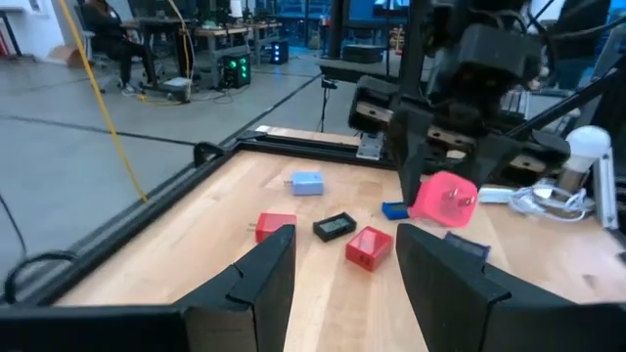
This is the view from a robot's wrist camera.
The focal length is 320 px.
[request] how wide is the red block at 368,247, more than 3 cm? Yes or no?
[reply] Yes
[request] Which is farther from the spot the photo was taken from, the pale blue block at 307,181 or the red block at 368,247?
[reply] pale blue block
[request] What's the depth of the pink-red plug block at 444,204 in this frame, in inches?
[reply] 8.7
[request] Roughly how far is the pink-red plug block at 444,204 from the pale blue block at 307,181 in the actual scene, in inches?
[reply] 15.4
